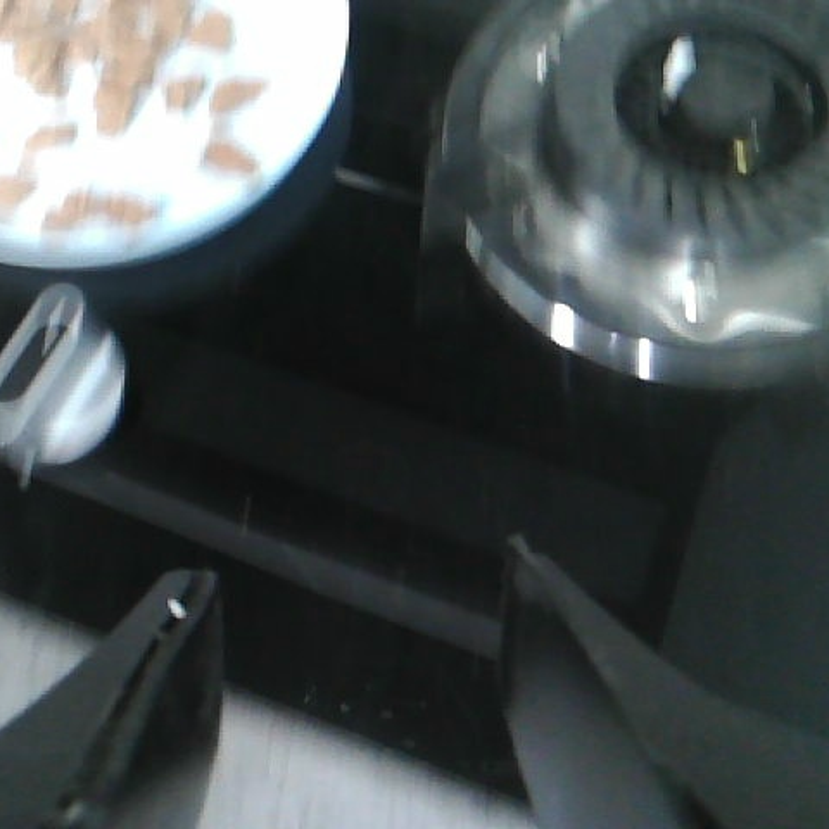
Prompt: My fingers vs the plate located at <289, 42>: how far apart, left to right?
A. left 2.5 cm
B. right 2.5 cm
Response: A

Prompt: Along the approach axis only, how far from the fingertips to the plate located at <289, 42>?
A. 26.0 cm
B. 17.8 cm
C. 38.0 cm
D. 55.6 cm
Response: A

